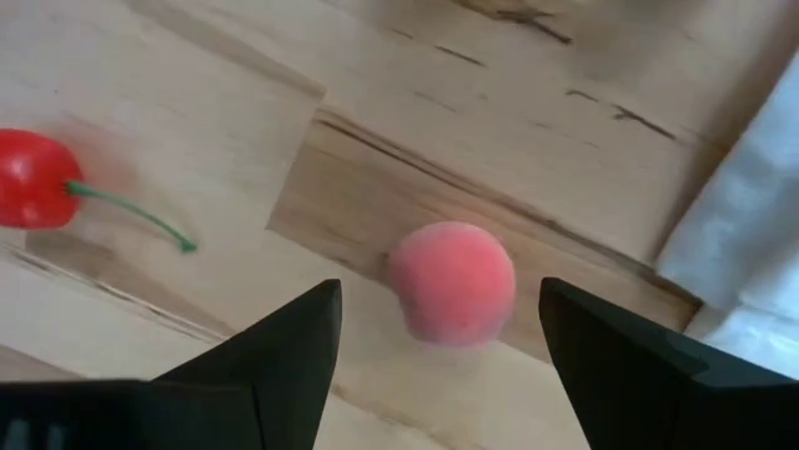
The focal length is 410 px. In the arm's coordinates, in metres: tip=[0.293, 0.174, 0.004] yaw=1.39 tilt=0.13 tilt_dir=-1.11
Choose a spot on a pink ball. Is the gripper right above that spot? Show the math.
Pink ball: pixel (451, 281)
Where the gripper would land: (447, 280)
Offset right in the image ≈ 0.001 m
Offset up in the image ≈ -0.001 m
Image right, in the arm's axes = (cos(yaw), sin(yaw)) = (cos(1.39), sin(1.39)) = (0.180, 0.984)
Image up, in the arm's axes = (-sin(yaw), cos(yaw)) = (-0.984, 0.180)
Move = offset right × image right + offset up × image up = 0.001 × (0.180, 0.984) + (-0.001) × (-0.984, 0.180) = (0.001, 0.001) m
Target = tip + move = (0.293, 0.174) + (0.001, 0.001) = (0.294, 0.175) m
Distance to move = √(0.001² + 0.001²) = 0.001 m
Lined up (within 0.02 m)? 0.001 < 0.02, so yes
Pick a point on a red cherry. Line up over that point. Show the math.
Red cherry: pixel (30, 175)
Where the gripper would land: (447, 280)
Offset right in the image ≈ -0.100 m
Offset up in the image ≈ 0.034 m
Image right, in the arm's axes = (cos(yaw), sin(yaw)) = (cos(1.39), sin(1.39)) = (0.180, 0.984)
Image up, in the arm's axes = (-sin(yaw), cos(yaw)) = (-0.984, 0.180)
Move = offset right × image right + offset up × image up = -0.100 × (0.180, 0.984) + 0.034 × (-0.984, 0.180) = (-0.051, -0.092) m
Target = tip + move = (0.293, 0.174) + (-0.051, -0.092) = (0.242, 0.082) m
Distance to move = √((-0.051)² + (-0.092)²) = 0.105 m
Lined up to begin with (within 0.02 m)? 0.105 ≥ 0.02, so no
